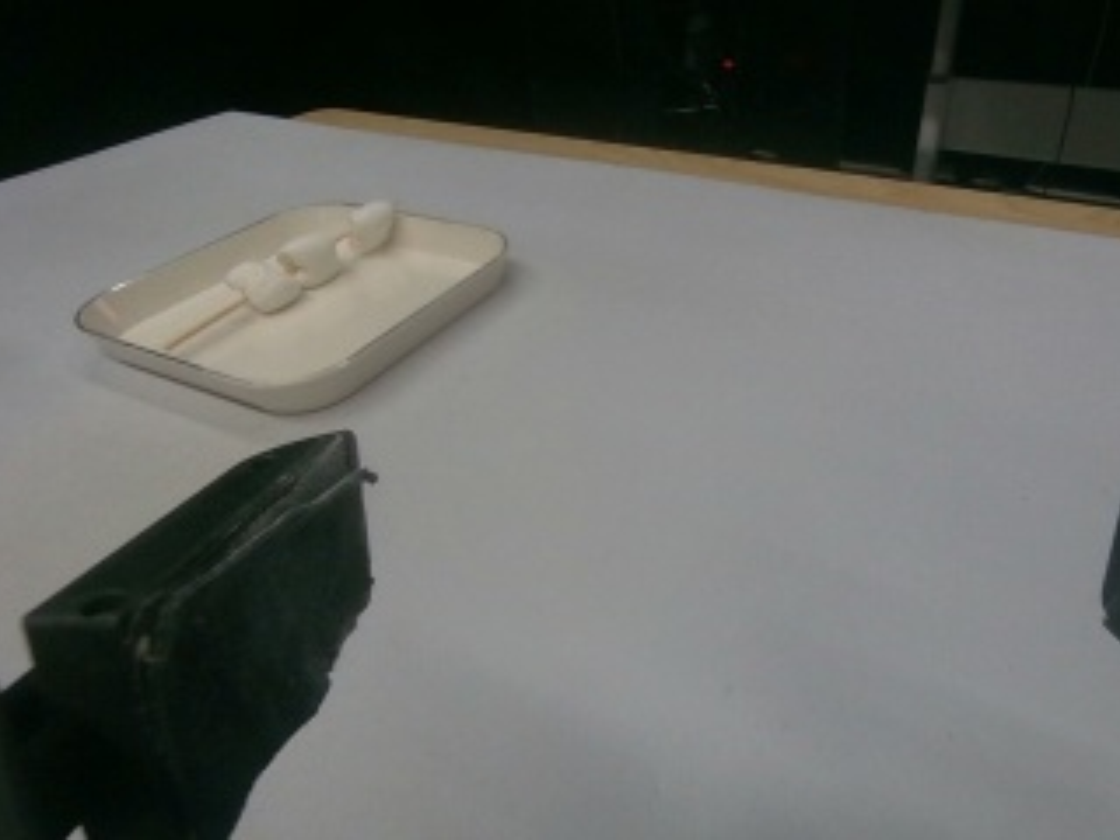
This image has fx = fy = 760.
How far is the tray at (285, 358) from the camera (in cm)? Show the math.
True span ≈ 15.7 cm
Edges: (160, 373), (483, 228)
Span in the image = √((483 - 160)² + (373 - 228)²) = 354 px
Depth = focal length · true span / span in the image = 760 · 15.7 / 354 = 33.7 cm
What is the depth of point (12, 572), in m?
0.23
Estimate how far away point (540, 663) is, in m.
0.20
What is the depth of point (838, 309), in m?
0.34
